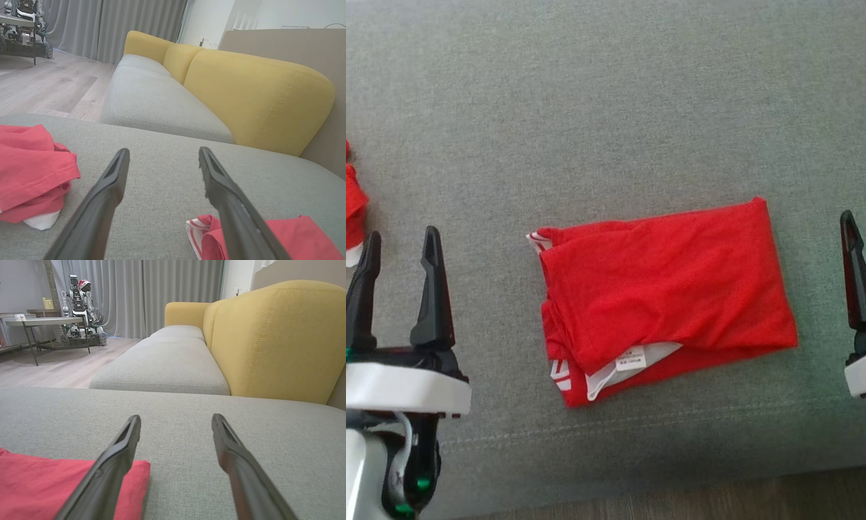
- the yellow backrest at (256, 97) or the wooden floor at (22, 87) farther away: wooden floor
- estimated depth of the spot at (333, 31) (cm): 82.8
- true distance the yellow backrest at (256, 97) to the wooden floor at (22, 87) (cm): 170.7
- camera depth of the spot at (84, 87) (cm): 177.8
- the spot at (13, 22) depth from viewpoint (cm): 146.8
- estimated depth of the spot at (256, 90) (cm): 78.8
